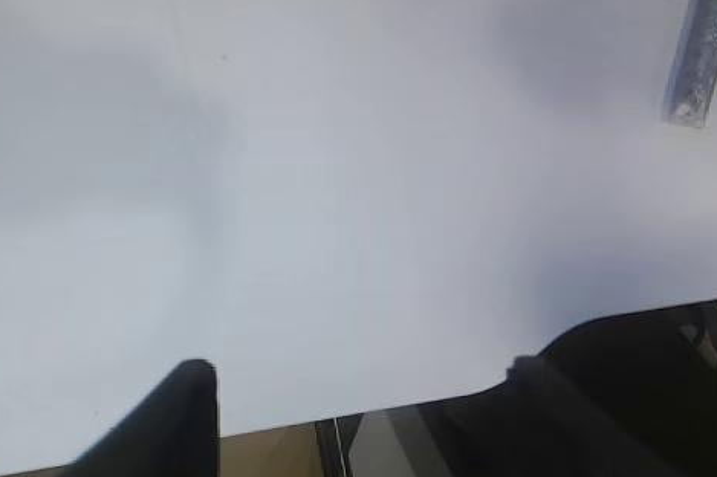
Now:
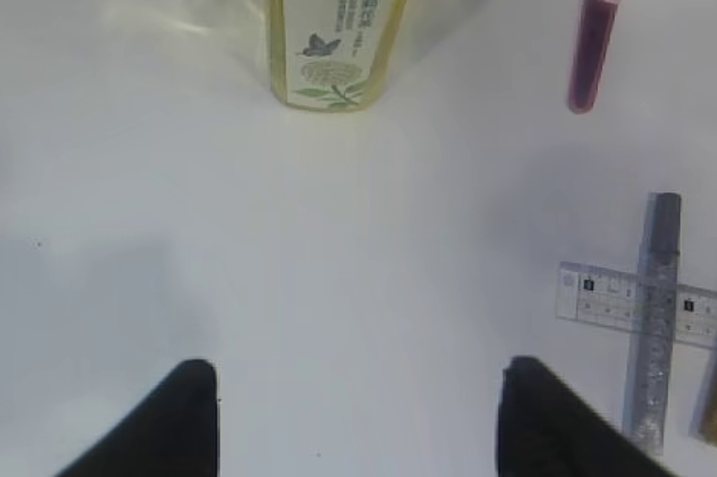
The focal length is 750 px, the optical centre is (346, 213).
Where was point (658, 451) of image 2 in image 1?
[698, 127]
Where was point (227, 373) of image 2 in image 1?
[232, 29]
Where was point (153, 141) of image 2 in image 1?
out of view
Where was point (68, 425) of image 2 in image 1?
[61, 78]
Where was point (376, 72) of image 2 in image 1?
out of view
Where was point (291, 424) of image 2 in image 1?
[304, 86]
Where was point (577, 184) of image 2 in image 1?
out of view
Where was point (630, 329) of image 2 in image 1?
out of view
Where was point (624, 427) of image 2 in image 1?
[667, 97]
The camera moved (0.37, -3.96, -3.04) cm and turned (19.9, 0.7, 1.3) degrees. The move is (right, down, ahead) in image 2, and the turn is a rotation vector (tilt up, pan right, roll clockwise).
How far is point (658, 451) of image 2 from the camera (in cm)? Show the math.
Same point in image 1: (698, 127)
Lens distortion: small
Without the rotation = (698, 127) rotated by (-19.9, -0.7, -1.3) degrees = (694, 383)
Disparity in y = 383 - 451 = -68 px
Pixels from centre = 383 - 213 = 170 px
Depth = (focal length × move down - pixels from centre × move ahead) / disparity = (750 × (-3.96) - 170 × (-3.04)) / (-68) = (-2970 - (-516.8)) / (-68) = -2453.2 / (-68) = 36.1 cm
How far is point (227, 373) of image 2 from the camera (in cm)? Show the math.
Same point in image 1: (232, 29)
Lens distortion: small
Without the rotation = (232, 29) rotated by (-19.9, -0.7, -1.3) degrees = (224, 296)
Disparity in y = 296 - 373 = -77 px
Pixels from centre = 296 - 213 = 83 px
Depth = (focal length × move down - pixels from centre × move ahead) / disparity = (750 × (-3.96) - 83 × (-3.04)) / (-77) = (-2970 - (-252.32)) / (-77) = -2717.68 / (-77) = 35.3 cm
